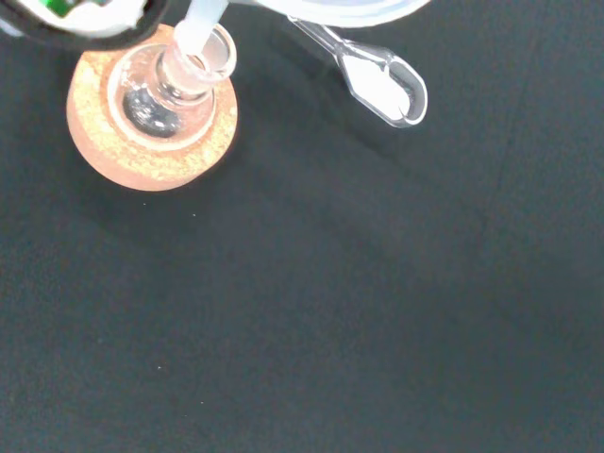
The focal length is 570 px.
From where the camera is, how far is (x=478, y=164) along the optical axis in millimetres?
415

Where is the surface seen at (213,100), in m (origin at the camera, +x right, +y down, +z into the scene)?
(-0.044, -0.062, 0.282)

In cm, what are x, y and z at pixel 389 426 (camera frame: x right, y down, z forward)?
(5.2, 12.2, 35.4)

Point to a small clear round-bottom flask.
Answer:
[170,90]

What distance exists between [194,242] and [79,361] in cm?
8.1

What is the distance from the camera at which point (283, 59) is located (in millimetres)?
349

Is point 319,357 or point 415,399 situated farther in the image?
point 415,399

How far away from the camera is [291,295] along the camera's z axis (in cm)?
33.3

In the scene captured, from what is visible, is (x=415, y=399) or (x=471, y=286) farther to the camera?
(x=471, y=286)

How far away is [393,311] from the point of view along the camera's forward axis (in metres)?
0.366

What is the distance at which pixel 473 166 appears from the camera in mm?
413

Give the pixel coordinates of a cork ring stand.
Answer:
[142,156]

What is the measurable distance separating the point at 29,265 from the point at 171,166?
0.080 m

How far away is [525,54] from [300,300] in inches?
10.78

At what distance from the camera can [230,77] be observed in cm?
33.2

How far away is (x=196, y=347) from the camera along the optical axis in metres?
0.304

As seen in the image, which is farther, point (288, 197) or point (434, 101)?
point (434, 101)

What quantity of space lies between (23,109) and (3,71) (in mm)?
20

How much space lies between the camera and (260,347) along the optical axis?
12.62 inches
